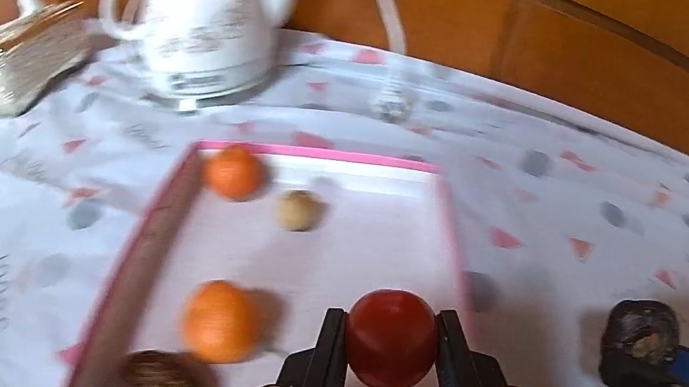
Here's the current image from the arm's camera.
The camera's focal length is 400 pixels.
Which fits the blank to make this false, closer to or farther from: 'the small red tomato at x=390, y=329 is ___ the camera than the white ceramic electric kettle'?
=> farther from
In this frame rotated by 180 degrees, is the small red tomato at x=390, y=329 to the left or right of the white ceramic electric kettle?
=> left
With x increasing toward the image's left edge, which of the small red tomato at x=390, y=329 or the white ceramic electric kettle has the smaller x?
=> the small red tomato
